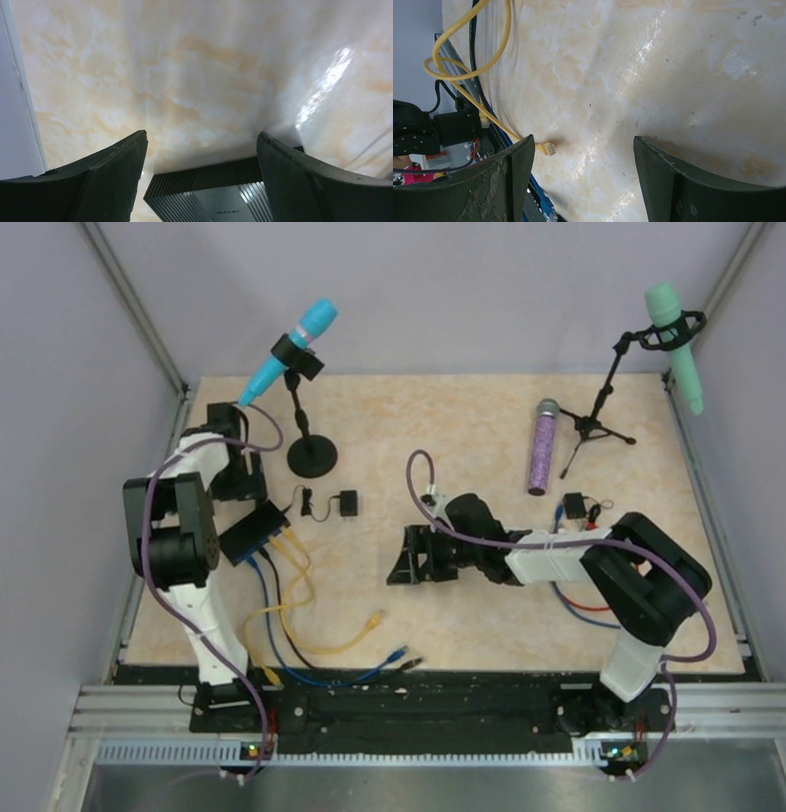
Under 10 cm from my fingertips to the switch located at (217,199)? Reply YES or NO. YES
